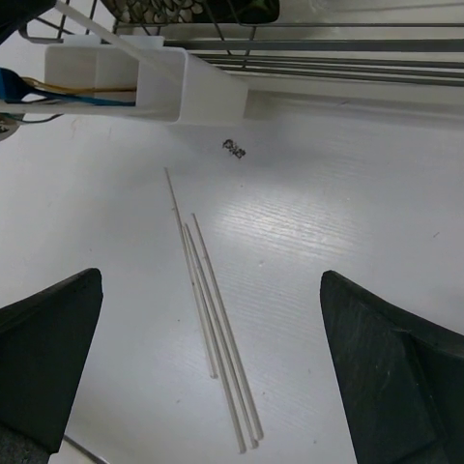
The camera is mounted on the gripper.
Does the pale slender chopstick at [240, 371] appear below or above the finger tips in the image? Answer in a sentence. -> The pale slender chopstick at [240, 371] appears below the finger tips in the image.
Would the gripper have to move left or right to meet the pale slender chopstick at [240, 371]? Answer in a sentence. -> Relative to the end effector, the pale slender chopstick at [240, 371] falls on the right.
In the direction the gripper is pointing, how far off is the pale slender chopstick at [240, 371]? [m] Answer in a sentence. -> The forward distance from the fingertips along the gripper's axis to the pale slender chopstick at [240, 371] is 0.052 meters.
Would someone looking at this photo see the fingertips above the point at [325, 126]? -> No.
